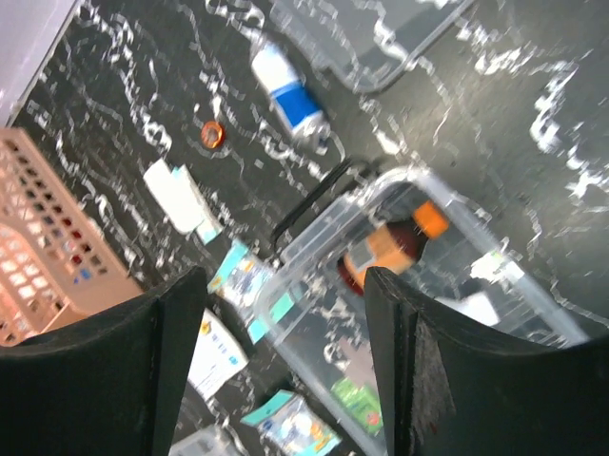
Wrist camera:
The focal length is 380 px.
Operator: Kindly provide the distance between pixel (333,264) and pixel (267,105). Report lengths in centimeters. Just the number.
Robot: 17.4
Operator: Of the two, pixel (67,97) and pixel (267,105), which one is farther back?
Robot: pixel (67,97)
Operator: Give me the depth of pixel (335,66). Report lengths in centimeters. Just the number.
Robot: 34.6
Operator: From where the camera sits, does pixel (259,280) lie nearer than pixel (150,390)?
Robot: no
Operator: From this vantage point, how far off is pixel (262,27) in centimeters? Just the number.
Robot: 36.3
Operator: What distance separates pixel (333,264) from the camera in centimeters? Just the number.
Robot: 38.4
